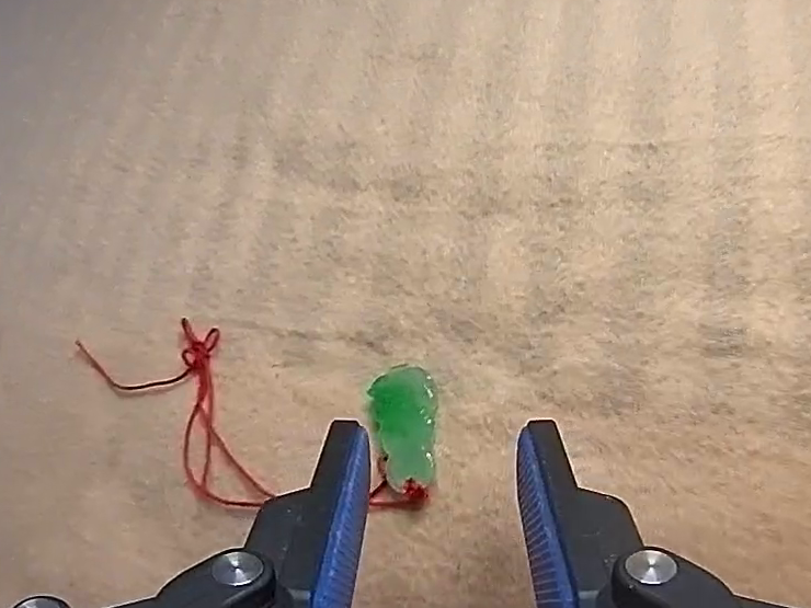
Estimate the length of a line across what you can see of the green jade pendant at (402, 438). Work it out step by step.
Physical size ≈ 3.1 cm
Edges: (402, 365), (402, 492)
Size in the image = 492 - 365 = 127 px
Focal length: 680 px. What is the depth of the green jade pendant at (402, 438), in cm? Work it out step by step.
Distance from the camera = focal length × physical size / size in the image = 680 × 3.1 / 127 = 16.6 cm
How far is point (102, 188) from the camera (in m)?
0.239
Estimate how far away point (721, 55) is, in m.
0.165
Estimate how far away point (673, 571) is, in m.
0.075
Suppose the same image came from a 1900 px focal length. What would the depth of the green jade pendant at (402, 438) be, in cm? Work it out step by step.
Distance from the camera = focal length × physical size / size in the image = 1900 × 3.1 / 127 = 46.4 cm
